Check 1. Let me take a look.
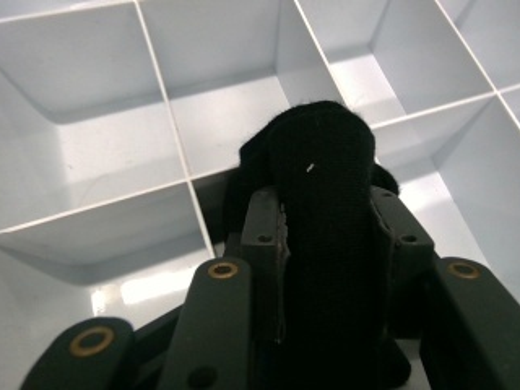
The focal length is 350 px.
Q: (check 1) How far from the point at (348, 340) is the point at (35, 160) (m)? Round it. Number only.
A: 0.14
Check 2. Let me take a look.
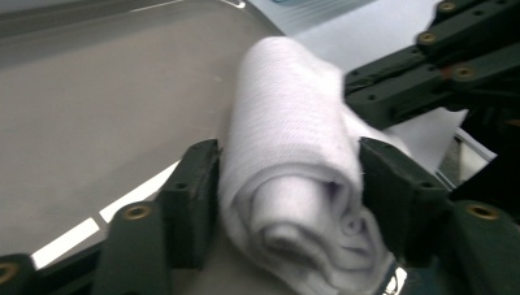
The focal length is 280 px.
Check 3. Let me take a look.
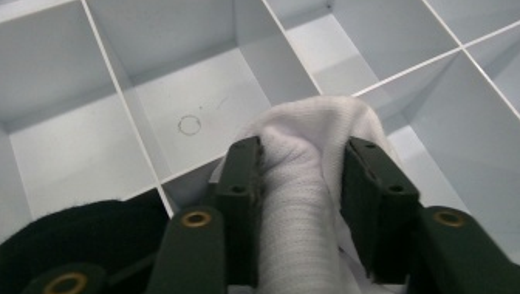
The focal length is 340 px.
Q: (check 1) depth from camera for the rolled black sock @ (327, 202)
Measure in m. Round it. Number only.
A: 0.08
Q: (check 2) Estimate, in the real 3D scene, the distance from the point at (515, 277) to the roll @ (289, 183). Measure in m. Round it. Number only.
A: 0.05
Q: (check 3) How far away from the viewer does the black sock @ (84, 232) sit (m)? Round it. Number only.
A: 0.09
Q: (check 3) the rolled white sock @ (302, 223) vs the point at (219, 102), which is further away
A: point at (219, 102)
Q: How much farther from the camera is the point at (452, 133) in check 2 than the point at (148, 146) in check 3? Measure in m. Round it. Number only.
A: 0.09
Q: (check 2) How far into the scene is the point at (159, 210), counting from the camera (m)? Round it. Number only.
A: 0.07
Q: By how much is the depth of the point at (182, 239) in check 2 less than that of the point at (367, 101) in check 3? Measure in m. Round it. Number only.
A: 0.06
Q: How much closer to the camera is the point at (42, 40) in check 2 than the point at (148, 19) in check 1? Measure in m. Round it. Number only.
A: 0.03
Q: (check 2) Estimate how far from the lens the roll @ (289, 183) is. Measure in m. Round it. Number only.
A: 0.08
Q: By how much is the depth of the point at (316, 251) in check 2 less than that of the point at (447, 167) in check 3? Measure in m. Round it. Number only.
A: 0.08
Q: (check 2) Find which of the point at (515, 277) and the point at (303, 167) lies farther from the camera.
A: point at (303, 167)
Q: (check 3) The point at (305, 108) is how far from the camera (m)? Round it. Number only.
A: 0.10
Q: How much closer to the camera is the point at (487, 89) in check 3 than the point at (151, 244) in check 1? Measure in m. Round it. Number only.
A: 0.03
